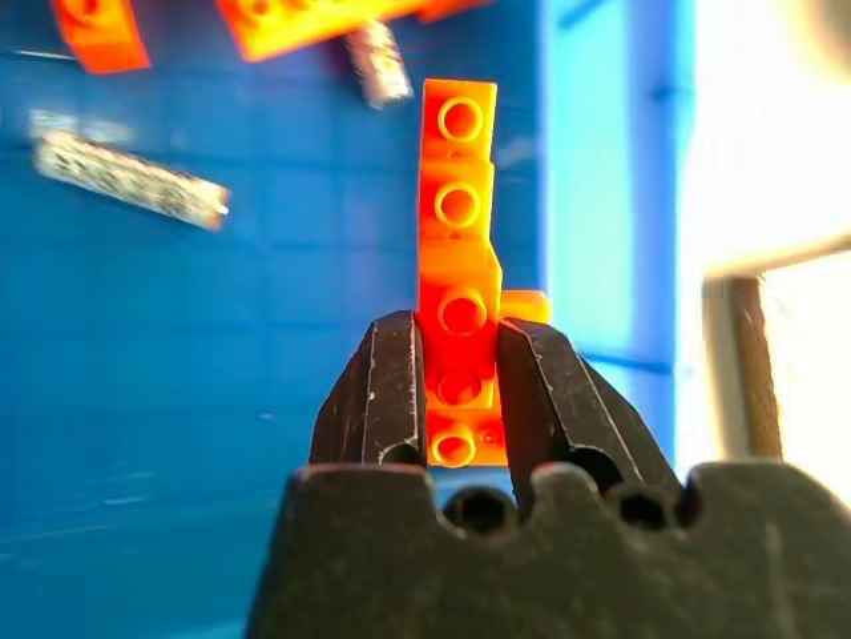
- To grasp the battery near (101, 169), what opening width is needed in centimeters? Tell me briefly.
- Maybe 1.3 centimeters.
- Guess how far the battery near (101, 169) is from the lens. Report lengths in centimeters. Tell me briefly.
- Close to 15.0 centimeters.
